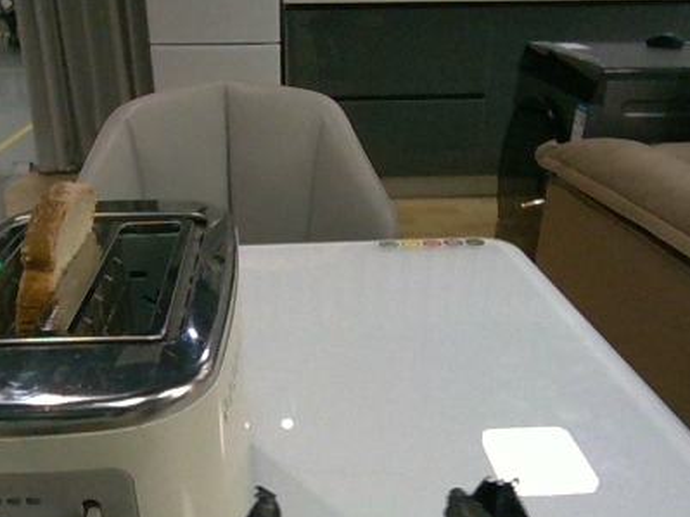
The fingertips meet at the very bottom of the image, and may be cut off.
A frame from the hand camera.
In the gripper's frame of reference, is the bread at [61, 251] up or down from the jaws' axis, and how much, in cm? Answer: 6.0 cm down
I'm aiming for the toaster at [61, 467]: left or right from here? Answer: left
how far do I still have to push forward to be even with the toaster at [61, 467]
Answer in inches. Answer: ~5.0 in
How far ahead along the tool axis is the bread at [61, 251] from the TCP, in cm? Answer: ~24.6 cm
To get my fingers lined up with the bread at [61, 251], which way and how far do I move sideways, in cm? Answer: 11.7 cm left
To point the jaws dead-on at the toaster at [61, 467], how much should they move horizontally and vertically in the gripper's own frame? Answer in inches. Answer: 3.6 in left, 3.9 in down
